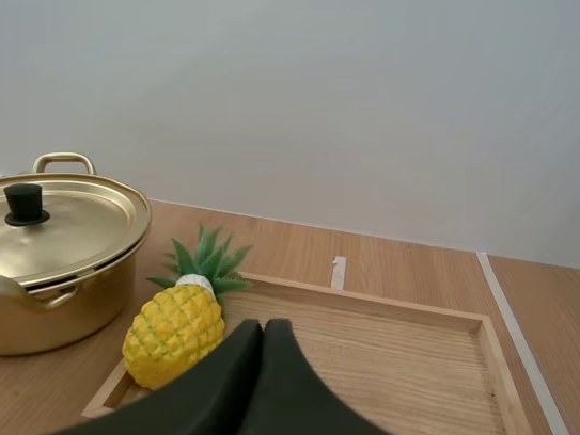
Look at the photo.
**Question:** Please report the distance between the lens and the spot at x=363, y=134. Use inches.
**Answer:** Looks like 17.5 inches.

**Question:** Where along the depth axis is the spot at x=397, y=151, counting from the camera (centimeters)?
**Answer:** It's about 44.6 centimeters away.

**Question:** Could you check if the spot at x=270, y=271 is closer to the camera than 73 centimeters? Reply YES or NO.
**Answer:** YES

